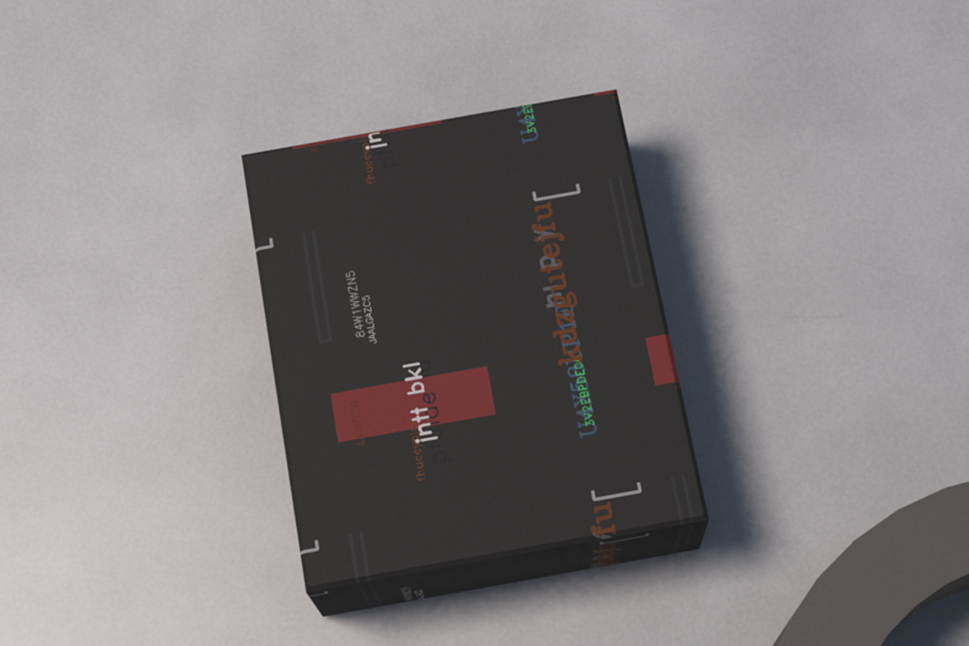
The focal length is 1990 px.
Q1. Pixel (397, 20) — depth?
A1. about 40 centimeters

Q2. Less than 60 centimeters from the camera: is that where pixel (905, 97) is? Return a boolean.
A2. true

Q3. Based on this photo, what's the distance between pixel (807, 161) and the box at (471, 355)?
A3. about 8 centimeters

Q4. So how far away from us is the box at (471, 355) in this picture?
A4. about 35 centimeters

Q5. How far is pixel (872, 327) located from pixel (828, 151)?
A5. about 4 centimeters

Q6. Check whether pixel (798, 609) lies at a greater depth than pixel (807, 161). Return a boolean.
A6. false

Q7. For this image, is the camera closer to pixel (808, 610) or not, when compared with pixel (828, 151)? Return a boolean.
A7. true

